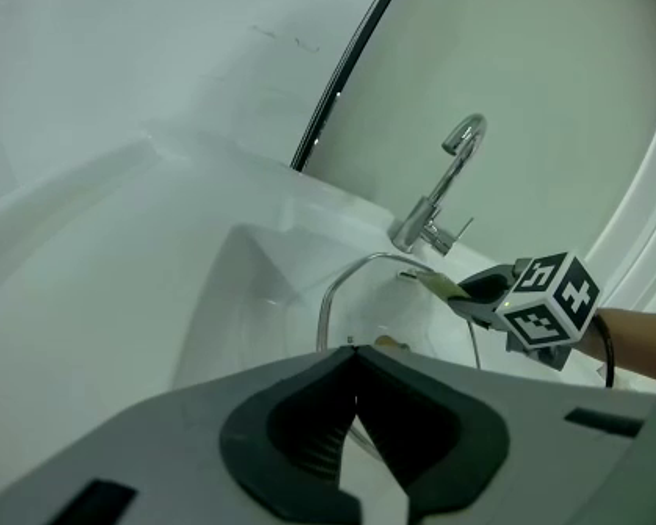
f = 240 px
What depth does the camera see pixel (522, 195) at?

Around 630mm.

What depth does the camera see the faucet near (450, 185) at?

Around 370mm.

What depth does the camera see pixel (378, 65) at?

Around 410mm.

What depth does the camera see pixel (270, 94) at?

Around 321mm.

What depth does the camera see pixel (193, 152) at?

Around 338mm.

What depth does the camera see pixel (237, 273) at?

Around 305mm.

